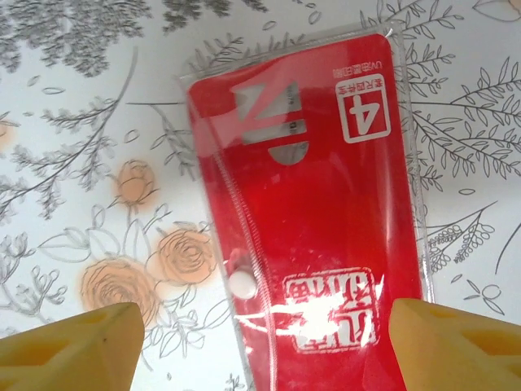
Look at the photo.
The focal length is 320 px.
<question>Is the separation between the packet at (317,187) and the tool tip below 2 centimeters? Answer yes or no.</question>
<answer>no</answer>
